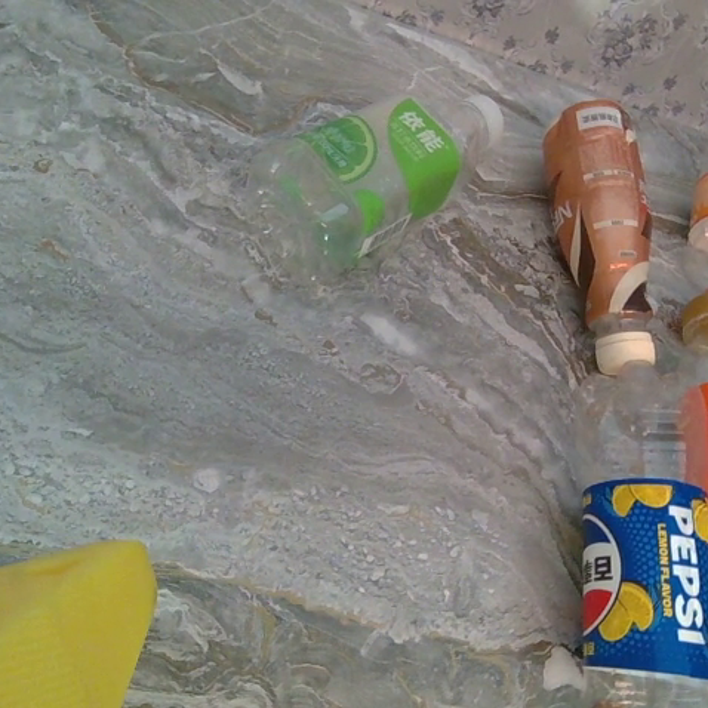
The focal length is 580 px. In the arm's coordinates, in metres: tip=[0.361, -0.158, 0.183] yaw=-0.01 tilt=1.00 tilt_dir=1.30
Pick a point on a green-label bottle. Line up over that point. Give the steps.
Green-label bottle: pixel (369, 165)
Spot straight below the gripper: (278, 634)
Gap right in the image ~ 0.007 m
Gap up in the image ~ 0.196 m
Image right, in the arm's axes = (cos(yaw), sin(yaw)) = (cos(-0.01), sin(-0.01)) = (1.000, -0.010)
Image up, in the arm's axes = (-sin(yaw), cos(yaw)) = (0.010, 1.000)
Move = gap right * image right + gap up * image up = 0.007 * (1.000, -0.010) + 0.196 * (0.010, 1.000) = (0.009, 0.196) m
Target = tip + move = (0.361, -0.158) + (0.009, 0.196) = (0.370, 0.038) m
Length of the move = sqrt(0.009**2 + 0.196**2) = 0.196 m
Lined up before the move (within 0.02 m)? 0.196 >= 0.02, so no
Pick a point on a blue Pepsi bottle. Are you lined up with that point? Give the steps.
Blue Pepsi bottle: pixel (656, 594)
Spot straight below the gripper: (278, 634)
Gap right in the image ~ 0.140 m
Gap up in the image ~ 0.015 m
Image right, in the arm's axes = (cos(yaw), sin(yaw)) = (cos(-0.01), sin(-0.01)) = (1.000, -0.010)
Image up, in the arm's axes = (-sin(yaw), cos(yaw)) = (0.010, 1.000)
Move = gap right * image right + gap up * image up = 0.140 * (1.000, -0.010) + 0.015 * (0.010, 1.000) = (0.140, 0.014) m
Target = tip + move = (0.361, -0.158) + (0.140, 0.014) = (0.501, -0.144) m
Length of the move = sqrt(0.140**2 + 0.014**2) = 0.141 m
Lined up (within 0.02 m)? 0.141 >= 0.02, so no
